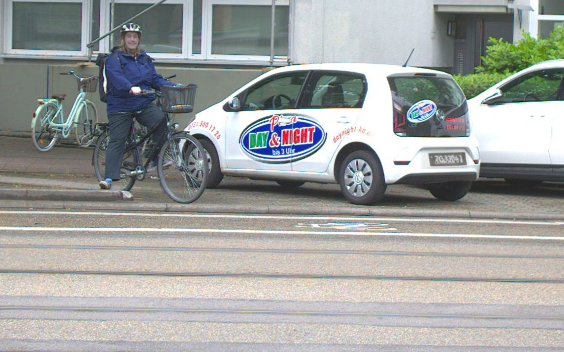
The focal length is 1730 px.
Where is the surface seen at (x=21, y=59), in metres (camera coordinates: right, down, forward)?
(-4.34, -1.94, 28.63)

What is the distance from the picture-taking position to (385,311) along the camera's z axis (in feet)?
34.3

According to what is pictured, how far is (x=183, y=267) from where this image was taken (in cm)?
1220

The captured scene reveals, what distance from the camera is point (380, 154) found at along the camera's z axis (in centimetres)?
1807

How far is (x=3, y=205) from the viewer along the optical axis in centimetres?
1686

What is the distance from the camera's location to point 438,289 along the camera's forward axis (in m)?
11.5

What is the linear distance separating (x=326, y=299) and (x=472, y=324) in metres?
1.08

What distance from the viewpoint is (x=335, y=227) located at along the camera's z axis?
1563 centimetres

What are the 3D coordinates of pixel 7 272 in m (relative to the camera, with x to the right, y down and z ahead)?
(-1.89, 0.66, 11.84)

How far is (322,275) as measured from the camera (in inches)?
472

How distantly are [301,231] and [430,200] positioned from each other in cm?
409

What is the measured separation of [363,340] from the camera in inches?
371

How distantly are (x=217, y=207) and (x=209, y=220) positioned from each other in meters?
1.10

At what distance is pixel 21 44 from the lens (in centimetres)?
2871

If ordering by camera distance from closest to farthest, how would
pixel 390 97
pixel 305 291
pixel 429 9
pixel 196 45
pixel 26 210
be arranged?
1. pixel 305 291
2. pixel 26 210
3. pixel 390 97
4. pixel 196 45
5. pixel 429 9

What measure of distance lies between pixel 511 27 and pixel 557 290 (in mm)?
22325

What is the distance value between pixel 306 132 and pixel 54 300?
27.9 feet

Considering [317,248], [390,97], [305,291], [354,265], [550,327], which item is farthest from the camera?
[390,97]

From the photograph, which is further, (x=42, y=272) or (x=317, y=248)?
(x=317, y=248)

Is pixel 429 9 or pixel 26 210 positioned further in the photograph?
pixel 429 9

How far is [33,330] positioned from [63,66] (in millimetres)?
17921

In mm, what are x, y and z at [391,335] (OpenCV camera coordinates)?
(602, 876, 9584)

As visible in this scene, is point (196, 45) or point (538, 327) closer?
point (538, 327)
